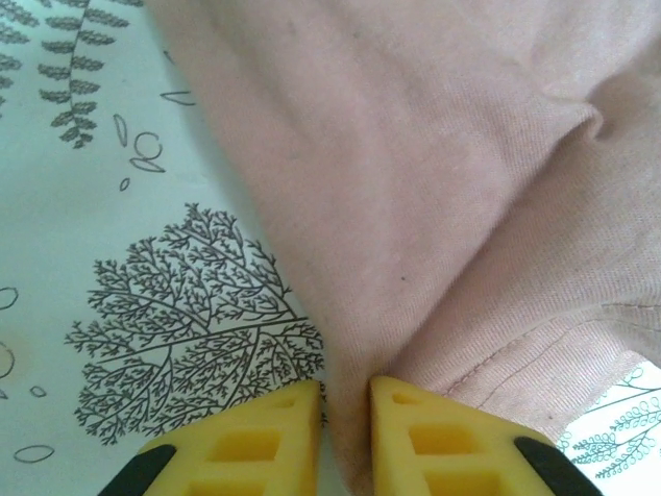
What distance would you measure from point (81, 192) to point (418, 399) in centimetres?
8.3

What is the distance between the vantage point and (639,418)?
3.94 inches

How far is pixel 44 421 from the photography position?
0.292 feet

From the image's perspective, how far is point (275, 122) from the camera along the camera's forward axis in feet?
0.295

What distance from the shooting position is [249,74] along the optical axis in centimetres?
8.9

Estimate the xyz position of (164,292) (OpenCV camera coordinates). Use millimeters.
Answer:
(-37, 10, 90)

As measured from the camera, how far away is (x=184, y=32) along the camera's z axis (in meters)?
0.088

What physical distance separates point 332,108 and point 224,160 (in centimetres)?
2.7

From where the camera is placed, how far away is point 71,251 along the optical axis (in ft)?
0.289

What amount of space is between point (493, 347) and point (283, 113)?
75 millimetres

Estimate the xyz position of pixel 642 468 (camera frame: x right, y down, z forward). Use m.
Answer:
(0.080, 0.056, 0.102)

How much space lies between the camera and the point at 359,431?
0.316 feet

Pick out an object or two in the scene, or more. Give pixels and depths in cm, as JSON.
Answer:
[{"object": "pink cloth", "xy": [415, 186], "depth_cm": 9.7}]

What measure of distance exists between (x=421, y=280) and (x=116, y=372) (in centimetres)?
7.3

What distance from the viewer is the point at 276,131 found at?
0.090 meters
